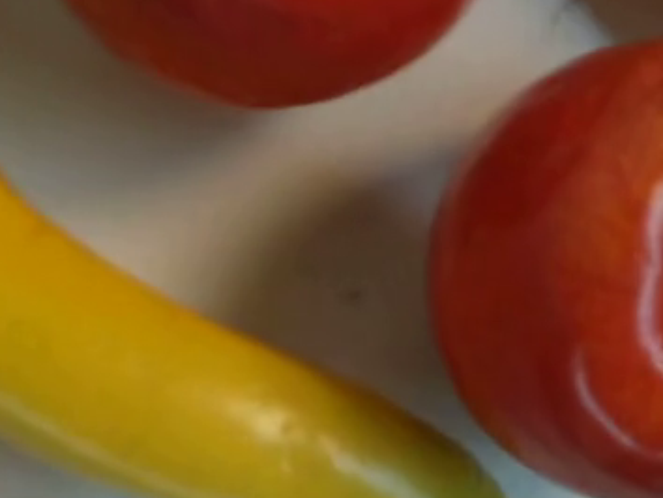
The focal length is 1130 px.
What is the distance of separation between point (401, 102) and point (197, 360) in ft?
0.234

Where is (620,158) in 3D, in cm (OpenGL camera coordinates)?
(4.1, 1.3, -16.2)

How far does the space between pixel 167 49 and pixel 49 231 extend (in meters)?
0.042

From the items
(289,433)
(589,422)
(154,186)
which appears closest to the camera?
(589,422)

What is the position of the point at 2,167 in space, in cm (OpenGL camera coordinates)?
(-6.3, 1.5, -22.2)

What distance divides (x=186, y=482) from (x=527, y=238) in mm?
71

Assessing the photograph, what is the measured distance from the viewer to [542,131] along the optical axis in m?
0.170

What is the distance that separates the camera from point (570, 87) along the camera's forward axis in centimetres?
17.3

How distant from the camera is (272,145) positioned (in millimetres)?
226

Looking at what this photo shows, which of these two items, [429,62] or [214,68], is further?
[429,62]

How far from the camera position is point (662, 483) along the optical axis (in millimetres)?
167

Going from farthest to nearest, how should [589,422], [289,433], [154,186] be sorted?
1. [154,186]
2. [289,433]
3. [589,422]

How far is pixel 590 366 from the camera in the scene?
162 millimetres

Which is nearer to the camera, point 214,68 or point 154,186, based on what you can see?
point 214,68

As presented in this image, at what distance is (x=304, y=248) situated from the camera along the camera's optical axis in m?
0.227

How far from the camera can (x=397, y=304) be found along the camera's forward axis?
0.753 feet

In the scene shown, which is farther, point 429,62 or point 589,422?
point 429,62

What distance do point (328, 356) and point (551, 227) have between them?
0.076 metres

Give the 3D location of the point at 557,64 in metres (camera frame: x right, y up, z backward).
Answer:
(0.046, 0.037, -0.231)

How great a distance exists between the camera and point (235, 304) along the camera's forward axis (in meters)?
0.226

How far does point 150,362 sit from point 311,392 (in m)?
0.030

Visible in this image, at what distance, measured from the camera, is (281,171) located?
226 millimetres

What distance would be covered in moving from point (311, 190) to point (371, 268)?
2.0 centimetres
